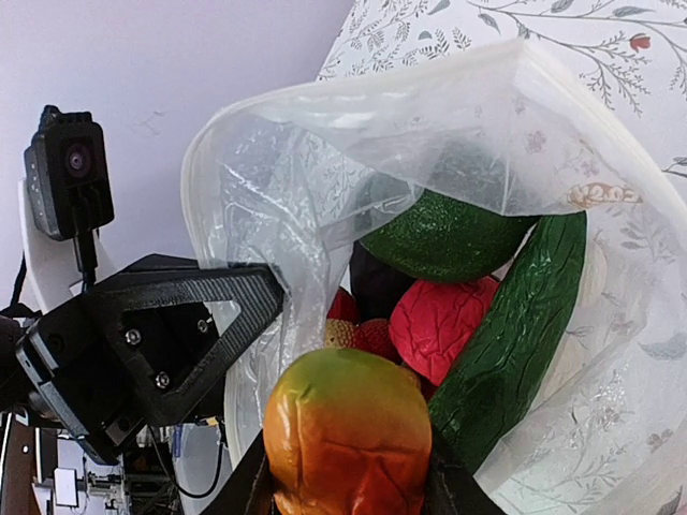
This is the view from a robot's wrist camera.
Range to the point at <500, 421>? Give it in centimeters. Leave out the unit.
14.0
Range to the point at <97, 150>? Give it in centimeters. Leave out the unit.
13.6
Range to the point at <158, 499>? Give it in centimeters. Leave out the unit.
267.6
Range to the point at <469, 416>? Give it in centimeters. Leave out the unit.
14.0
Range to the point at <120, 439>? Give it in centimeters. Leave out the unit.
12.0
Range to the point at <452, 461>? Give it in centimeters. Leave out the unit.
6.6
